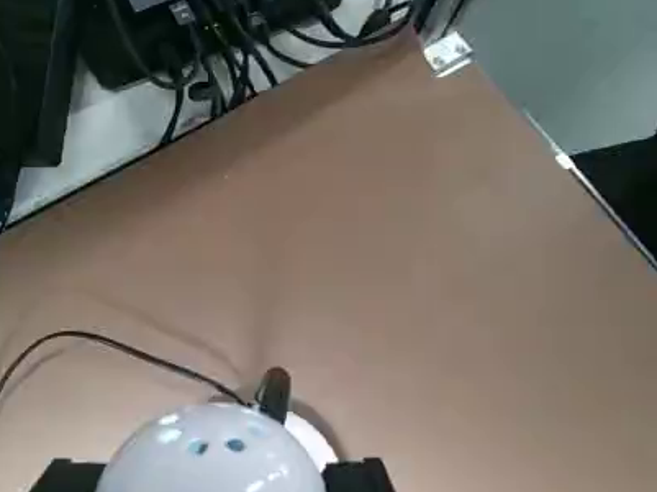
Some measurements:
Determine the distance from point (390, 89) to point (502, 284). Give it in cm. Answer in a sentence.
A string stretched from point (390, 89) to point (502, 284) would measure 21.6 cm.
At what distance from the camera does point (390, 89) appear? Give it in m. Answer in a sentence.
Point (390, 89) lies at roughly 0.635 m from the camera.
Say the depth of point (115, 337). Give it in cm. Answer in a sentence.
Along the camera's viewing axis, point (115, 337) is 48.6 cm out.
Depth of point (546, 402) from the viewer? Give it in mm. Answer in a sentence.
The estimated depth of point (546, 402) from the camera is 547 mm.
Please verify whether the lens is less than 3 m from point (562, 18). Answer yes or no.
yes
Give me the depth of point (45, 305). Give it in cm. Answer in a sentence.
The camera sees point (45, 305) at a depth of 48.2 cm.
